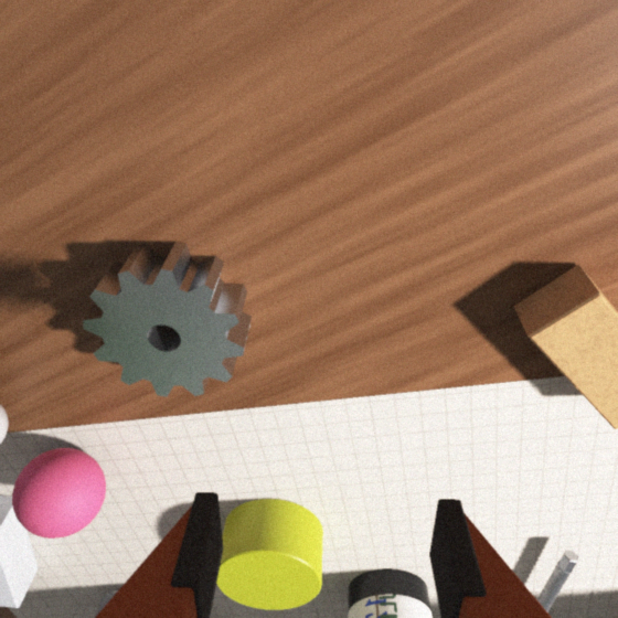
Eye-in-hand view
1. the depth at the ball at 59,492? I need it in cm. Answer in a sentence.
The camera sees the ball at 59,492 at a depth of 23.6cm.
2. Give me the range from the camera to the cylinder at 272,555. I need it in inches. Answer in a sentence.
From the viewpoint of this photo, the cylinder at 272,555 is 10.1in away.
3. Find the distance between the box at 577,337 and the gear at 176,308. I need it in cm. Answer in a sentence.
In the real scene, the box at 577,337 and the gear at 176,308 are separated by 14.1cm, point to point.
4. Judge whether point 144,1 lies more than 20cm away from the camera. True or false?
false
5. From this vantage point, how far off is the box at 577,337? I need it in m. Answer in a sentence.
The estimated depth of the box at 577,337 from the camera is 0.190m.
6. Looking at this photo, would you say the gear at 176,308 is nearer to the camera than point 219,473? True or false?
true
